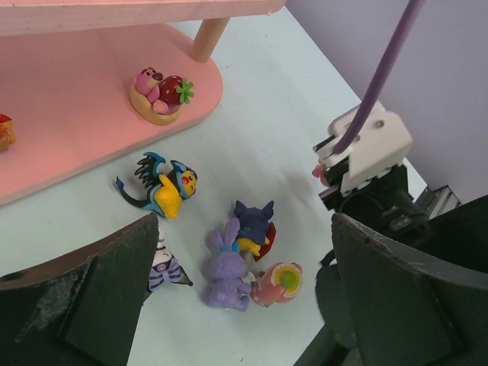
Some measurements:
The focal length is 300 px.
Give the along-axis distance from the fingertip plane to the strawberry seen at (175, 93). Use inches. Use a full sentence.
Looking down the gripper's axis, the fingertips are behind the strawberry seen at (175, 93) by 7.4 in.

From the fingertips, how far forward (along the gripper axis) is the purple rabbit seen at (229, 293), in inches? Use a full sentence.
In the gripper's forward direction, the gap from the tips to the purple rabbit seen at (229, 293) measures 0.7 in.

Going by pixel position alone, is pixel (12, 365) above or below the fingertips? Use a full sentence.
Pixel (12, 365) appears below the fingertips in the picture.

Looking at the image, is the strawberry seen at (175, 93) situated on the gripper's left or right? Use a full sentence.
To center on the strawberry seen at (175, 93), the arm must translate left.

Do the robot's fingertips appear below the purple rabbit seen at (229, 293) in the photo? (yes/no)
No.

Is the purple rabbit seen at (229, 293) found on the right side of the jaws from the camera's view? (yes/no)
No.

